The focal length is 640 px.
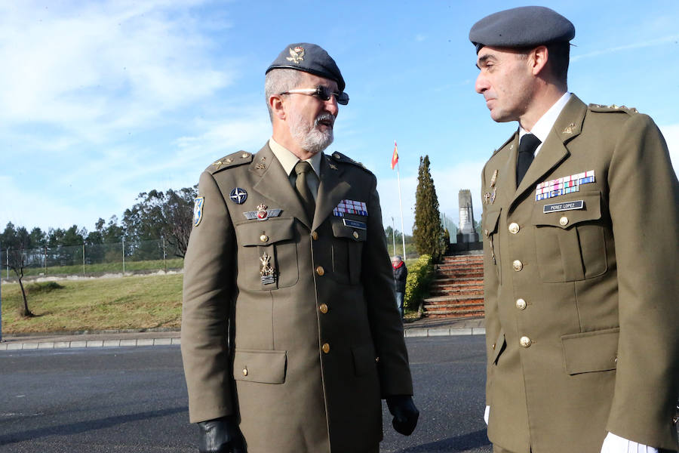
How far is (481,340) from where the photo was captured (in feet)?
41.1

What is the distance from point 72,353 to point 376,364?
13.1m

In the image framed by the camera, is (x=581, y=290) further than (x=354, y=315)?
No

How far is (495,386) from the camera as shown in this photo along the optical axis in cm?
242

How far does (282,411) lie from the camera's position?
2559 millimetres

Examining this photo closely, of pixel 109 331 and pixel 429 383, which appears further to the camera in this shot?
pixel 109 331

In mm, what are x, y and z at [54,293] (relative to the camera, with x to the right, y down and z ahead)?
(-13123, 3076, 29484)

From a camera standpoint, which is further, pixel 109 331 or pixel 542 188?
pixel 109 331

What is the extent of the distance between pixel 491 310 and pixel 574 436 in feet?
1.94

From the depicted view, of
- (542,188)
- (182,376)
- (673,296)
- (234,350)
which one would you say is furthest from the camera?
(182,376)

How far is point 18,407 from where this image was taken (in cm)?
788

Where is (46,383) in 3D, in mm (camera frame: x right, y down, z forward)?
(-4437, 2381, 9688)

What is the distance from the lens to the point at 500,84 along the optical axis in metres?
2.35

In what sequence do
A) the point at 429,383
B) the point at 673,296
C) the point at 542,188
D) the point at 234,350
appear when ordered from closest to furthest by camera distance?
the point at 673,296
the point at 542,188
the point at 234,350
the point at 429,383

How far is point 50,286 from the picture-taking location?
30.4 m

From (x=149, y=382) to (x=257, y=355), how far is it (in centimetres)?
723

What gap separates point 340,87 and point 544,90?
99 cm

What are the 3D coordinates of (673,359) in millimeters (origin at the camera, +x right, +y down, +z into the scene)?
(984, 393, 1887)

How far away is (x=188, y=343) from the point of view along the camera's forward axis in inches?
104

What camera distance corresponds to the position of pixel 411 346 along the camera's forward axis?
482 inches

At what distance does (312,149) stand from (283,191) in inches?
9.1

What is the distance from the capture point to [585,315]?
210 cm

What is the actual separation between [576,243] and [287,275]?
114 cm
